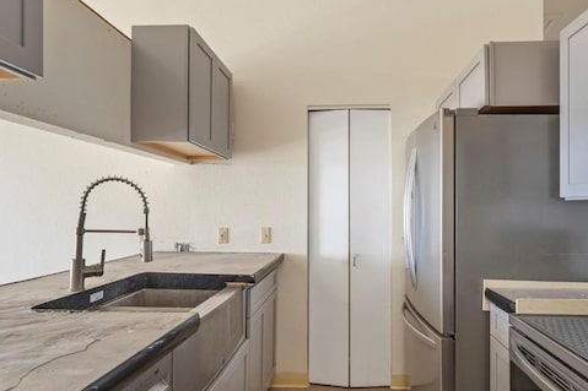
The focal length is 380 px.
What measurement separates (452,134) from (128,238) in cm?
237

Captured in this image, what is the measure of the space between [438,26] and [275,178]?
1595mm

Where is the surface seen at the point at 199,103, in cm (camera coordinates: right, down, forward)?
(-51, -51, 221)

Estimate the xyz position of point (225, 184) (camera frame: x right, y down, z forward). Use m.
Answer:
(-0.49, -0.08, 2.88)

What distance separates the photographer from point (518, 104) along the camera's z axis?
71.5 inches

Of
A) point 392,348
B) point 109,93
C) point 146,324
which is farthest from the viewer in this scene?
point 392,348

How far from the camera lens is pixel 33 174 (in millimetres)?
2867

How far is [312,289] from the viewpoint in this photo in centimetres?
278

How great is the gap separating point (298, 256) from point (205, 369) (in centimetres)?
151

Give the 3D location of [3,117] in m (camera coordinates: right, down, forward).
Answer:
(-0.97, -0.26, 1.41)

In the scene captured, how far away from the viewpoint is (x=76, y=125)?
1.62 metres

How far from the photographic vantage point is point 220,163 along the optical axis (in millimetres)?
2892

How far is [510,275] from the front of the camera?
1629mm

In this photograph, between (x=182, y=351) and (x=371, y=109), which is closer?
(x=182, y=351)

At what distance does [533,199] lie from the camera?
5.35 feet

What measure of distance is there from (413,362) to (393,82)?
188 cm

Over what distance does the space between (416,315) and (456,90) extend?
140 cm

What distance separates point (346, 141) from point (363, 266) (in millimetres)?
922

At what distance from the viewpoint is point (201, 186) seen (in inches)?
114

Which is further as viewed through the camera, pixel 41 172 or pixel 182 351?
pixel 41 172

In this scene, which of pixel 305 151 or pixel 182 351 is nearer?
pixel 182 351

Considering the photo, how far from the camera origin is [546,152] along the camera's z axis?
1625 mm

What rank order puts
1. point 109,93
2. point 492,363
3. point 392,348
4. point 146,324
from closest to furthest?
point 146,324 → point 492,363 → point 109,93 → point 392,348
